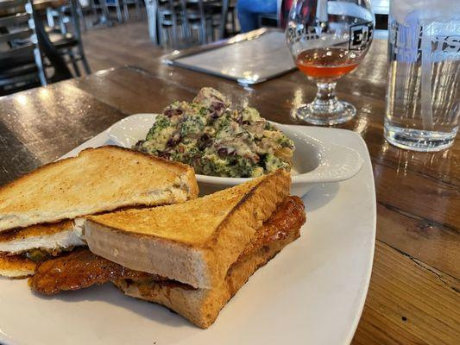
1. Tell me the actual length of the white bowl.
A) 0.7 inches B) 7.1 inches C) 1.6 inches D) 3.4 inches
B) 7.1 inches
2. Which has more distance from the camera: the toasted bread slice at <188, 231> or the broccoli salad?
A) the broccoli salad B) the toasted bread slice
A) the broccoli salad
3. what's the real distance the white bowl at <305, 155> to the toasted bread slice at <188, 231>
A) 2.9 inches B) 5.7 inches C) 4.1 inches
B) 5.7 inches
